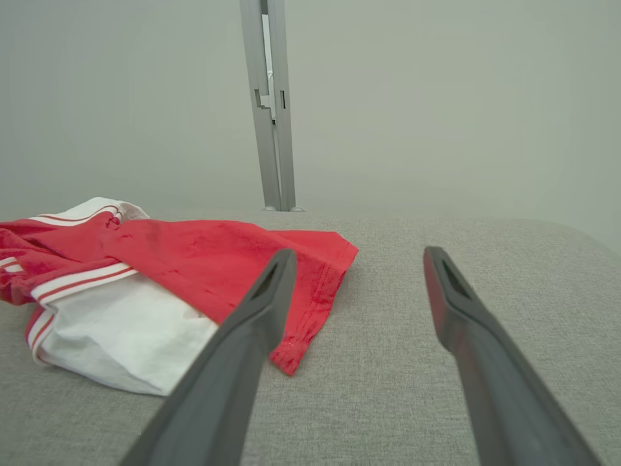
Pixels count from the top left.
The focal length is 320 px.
Query: I want to know how far pixel (x=523, y=71) is from the camera.
Result: 23 in
Query: Give me the range from the camera to pixel (x=439, y=382).
Result: 8 in
Query: Checking: how far is the garment at (x=148, y=272) from my camera right now?
Result: 10 in
